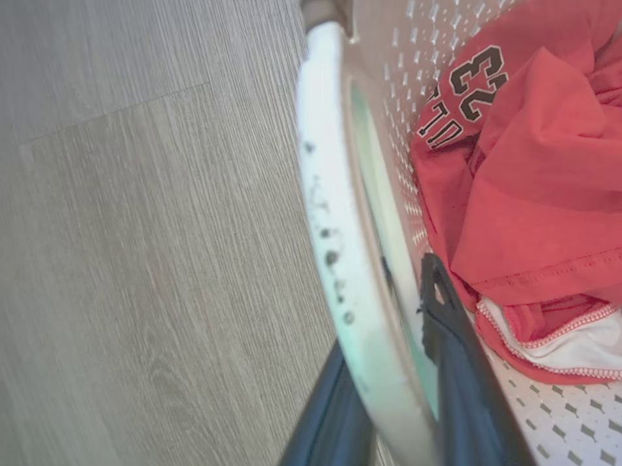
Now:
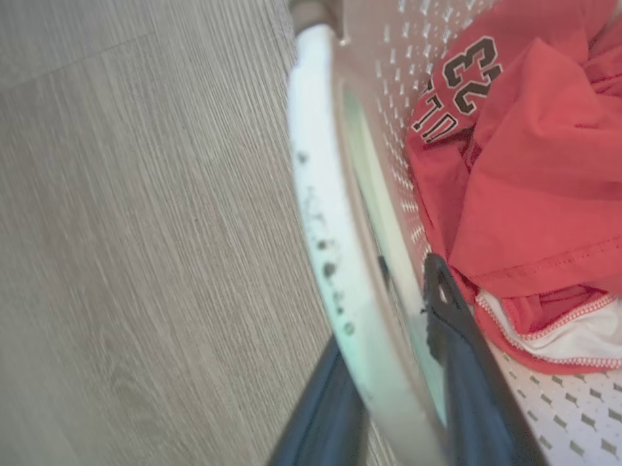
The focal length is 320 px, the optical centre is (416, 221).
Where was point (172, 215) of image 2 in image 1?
[215, 230]
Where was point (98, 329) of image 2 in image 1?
[143, 325]
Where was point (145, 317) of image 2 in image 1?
[185, 315]
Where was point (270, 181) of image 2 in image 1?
[298, 204]
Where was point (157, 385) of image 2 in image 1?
[190, 375]
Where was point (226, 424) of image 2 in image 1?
[247, 411]
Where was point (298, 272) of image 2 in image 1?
[317, 279]
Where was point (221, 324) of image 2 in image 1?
[250, 322]
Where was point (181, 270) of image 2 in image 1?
[219, 276]
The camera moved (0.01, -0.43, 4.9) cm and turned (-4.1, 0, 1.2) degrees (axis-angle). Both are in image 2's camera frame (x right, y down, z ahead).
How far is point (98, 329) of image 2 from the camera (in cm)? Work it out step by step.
Same point in image 1: (143, 325)
Lens distortion: too large to triangulate
Depth by eye ≈ 22.5 cm
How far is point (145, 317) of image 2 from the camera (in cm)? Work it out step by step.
Same point in image 1: (185, 315)
Lens distortion: too large to triangulate
Depth by eye ≈ 22.5 cm
